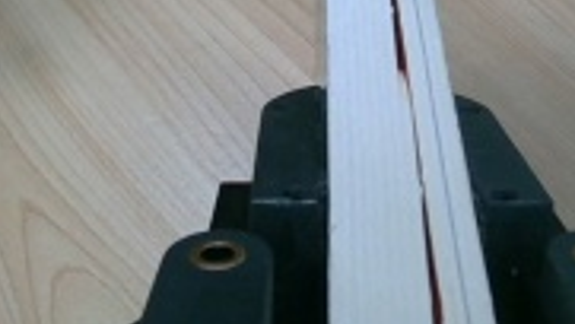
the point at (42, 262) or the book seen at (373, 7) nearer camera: The book seen at (373, 7)
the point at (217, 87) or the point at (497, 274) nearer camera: The point at (497, 274)
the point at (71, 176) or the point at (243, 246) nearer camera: The point at (243, 246)
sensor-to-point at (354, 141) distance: 8cm
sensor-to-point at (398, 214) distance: 8cm
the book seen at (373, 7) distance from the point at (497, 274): 4cm
